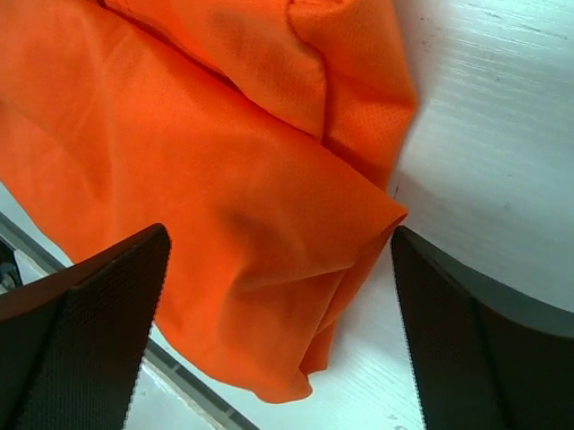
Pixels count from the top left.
Input: Is the gripper lined up with the cloth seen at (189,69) to within 0.025 m?
[A] No [B] Yes
Output: [A]
Input: Would the hand remain short of the cloth following a 0.1 m forward move along its axis?
[A] Yes [B] No
Output: [B]
